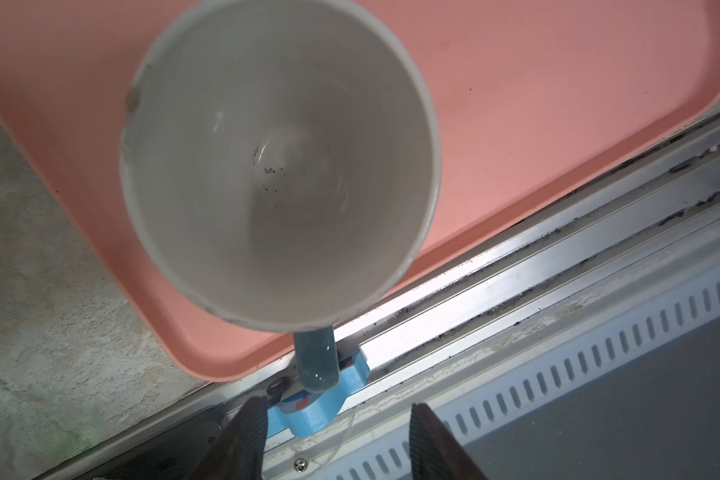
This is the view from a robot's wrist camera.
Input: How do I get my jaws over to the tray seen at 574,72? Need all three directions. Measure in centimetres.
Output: right 13.9 cm, up 8.9 cm, forward 13.7 cm
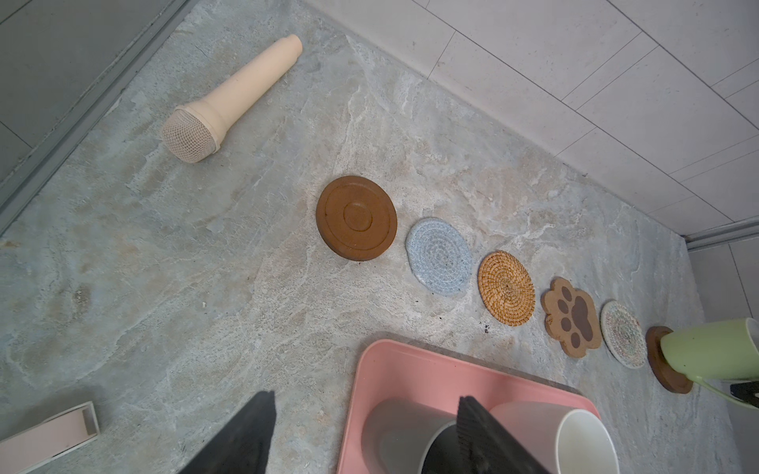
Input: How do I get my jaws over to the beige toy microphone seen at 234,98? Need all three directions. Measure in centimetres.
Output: left 15.4 cm, up 9.4 cm, forward 28.1 cm
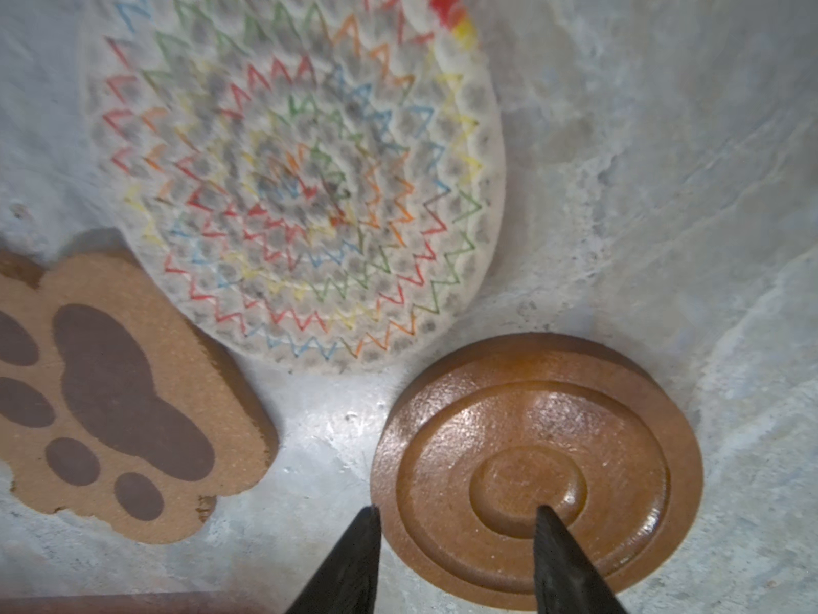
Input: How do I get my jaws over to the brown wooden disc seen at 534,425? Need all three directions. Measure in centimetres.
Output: right 2.5 cm, up 1.1 cm, forward 2.3 cm
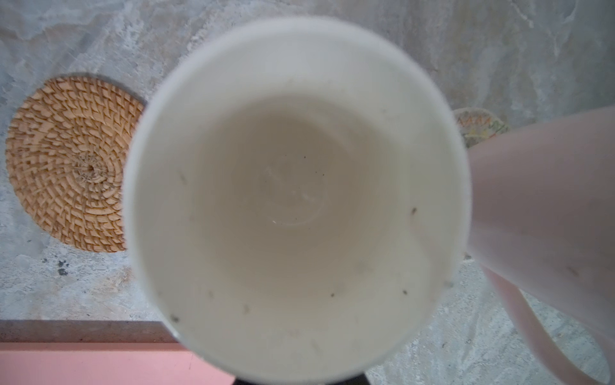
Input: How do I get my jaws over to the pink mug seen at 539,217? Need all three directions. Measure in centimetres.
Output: right 8.6 cm, up 4.9 cm, forward 0.6 cm
